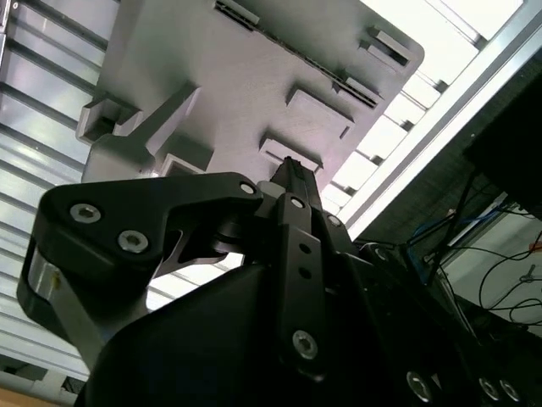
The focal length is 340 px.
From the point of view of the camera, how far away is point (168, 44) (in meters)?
0.256

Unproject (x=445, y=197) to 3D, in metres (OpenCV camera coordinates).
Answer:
(0.659, -0.016, 1.249)

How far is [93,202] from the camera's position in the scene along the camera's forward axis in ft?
0.259

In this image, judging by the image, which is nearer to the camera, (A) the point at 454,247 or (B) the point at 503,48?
(B) the point at 503,48

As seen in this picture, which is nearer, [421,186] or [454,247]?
[454,247]

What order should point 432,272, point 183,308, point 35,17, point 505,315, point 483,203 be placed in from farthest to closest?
point 505,315 → point 483,203 → point 432,272 → point 35,17 → point 183,308

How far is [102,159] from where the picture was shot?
0.156m

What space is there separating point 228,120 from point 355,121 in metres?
0.107

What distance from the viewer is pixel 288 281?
0.079 m

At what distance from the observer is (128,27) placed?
9.87 inches

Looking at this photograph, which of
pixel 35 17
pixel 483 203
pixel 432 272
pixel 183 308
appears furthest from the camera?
pixel 483 203

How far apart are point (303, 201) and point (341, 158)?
18.5 centimetres

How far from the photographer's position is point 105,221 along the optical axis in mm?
75

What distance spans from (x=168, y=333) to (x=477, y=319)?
176.7 centimetres

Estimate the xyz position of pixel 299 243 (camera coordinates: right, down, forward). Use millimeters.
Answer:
(8, 12, 95)

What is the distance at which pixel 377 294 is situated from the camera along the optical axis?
8.8 cm

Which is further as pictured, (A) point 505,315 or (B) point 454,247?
(A) point 505,315

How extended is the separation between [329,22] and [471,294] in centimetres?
140.5

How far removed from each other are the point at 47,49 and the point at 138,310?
0.285m

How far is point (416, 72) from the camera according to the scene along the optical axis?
267 mm

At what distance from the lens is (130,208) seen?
0.083 metres

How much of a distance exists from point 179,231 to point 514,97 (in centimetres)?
129.3

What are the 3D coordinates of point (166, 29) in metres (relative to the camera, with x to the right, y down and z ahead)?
(-0.078, -0.129, 0.250)
